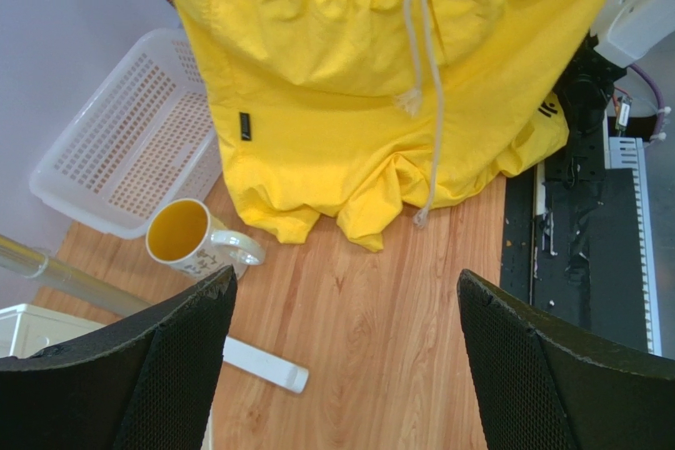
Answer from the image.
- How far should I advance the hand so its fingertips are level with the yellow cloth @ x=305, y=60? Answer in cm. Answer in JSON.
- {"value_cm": 31.2}
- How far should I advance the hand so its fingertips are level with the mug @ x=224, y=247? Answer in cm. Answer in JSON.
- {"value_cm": 22.9}
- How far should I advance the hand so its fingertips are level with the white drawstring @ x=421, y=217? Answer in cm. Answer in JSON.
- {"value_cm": 27.8}
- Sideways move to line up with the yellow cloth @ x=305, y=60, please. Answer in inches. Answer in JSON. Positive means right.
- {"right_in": -1.8}
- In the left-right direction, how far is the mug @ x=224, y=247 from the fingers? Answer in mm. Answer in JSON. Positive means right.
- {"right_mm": -158}
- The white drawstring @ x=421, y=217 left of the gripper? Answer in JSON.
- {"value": false}
